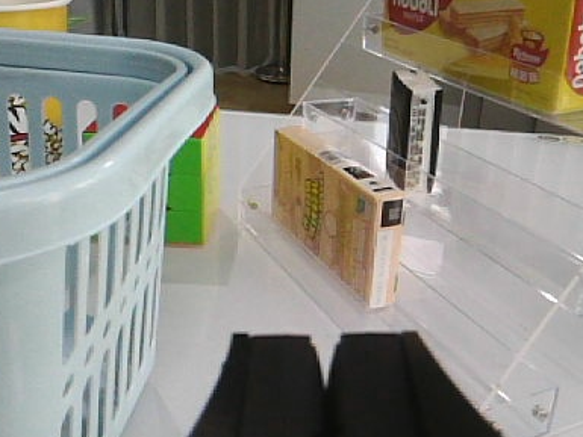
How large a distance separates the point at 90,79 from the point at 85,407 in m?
0.174

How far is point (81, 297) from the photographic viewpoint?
10.90 inches

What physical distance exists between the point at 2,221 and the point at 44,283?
0.039 m

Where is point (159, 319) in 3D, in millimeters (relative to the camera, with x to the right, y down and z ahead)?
(-86, 66, 493)

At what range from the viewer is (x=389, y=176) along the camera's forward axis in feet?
1.693

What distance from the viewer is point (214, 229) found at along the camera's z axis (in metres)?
0.618

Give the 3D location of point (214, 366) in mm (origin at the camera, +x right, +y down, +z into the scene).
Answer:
(-46, 88, 450)

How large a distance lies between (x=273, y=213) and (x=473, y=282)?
0.172m

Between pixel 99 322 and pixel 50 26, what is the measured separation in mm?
330

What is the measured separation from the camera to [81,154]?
0.238m

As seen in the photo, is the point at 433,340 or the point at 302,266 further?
the point at 302,266

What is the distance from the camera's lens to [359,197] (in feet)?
1.599

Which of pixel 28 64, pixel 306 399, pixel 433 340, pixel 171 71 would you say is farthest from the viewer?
pixel 433 340

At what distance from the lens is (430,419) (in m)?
0.088

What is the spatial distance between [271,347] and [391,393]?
0.064 feet

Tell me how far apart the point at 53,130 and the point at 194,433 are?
0.355 metres

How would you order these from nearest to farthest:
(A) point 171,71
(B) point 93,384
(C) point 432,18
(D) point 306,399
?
(D) point 306,399 → (B) point 93,384 → (A) point 171,71 → (C) point 432,18

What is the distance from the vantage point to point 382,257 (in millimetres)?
488

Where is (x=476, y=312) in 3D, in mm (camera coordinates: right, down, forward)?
(128, 65, 516)

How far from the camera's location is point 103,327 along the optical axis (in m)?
0.314

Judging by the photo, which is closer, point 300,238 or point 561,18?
point 561,18

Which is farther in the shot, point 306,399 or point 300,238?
point 300,238

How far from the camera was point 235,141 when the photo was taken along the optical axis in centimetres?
81.5
